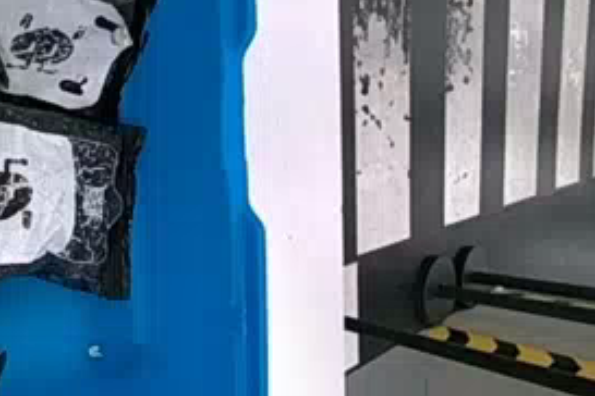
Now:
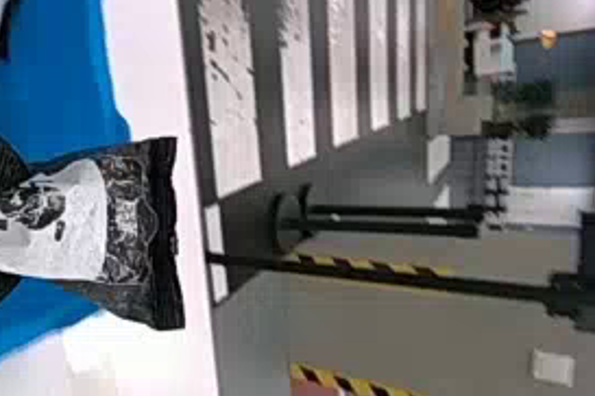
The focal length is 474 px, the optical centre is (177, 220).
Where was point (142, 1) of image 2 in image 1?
[297, 49]
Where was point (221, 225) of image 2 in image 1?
[357, 285]
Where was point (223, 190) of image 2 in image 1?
[364, 246]
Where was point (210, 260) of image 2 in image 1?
[346, 325]
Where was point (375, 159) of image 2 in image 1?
[558, 224]
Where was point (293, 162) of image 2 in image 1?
[450, 220]
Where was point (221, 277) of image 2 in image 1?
[353, 344]
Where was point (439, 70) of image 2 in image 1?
out of view
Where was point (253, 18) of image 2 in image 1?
[415, 60]
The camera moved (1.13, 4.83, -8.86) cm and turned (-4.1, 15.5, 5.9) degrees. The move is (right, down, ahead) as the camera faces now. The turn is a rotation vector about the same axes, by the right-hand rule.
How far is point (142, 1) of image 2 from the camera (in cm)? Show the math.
In image 1: (297, 49)
Lens distortion: small
Without the rotation = (297, 49) rotated by (4.1, -15.5, -5.9) degrees = (148, 10)
Disparity in y = 10 - 1 = 9 px, too small to triangulate
Depth ≈ 43.0 cm
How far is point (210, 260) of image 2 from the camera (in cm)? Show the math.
In image 1: (346, 325)
Lens distortion: small
Without the rotation = (346, 325) rotated by (4.1, -15.5, -5.9) degrees = (218, 275)
Disparity in y = 275 - 260 = 15 px
Pixels from centre = 275 - 220 = 55 px
Depth = (focal length · move down - pixels from centre · move ahead) / disparity = (474 · 4.83 - 55 · (-8.86)) / 15 = (2289.42 - (-487.3)) / 15 = 2776.72 / 15 = 185.1 cm
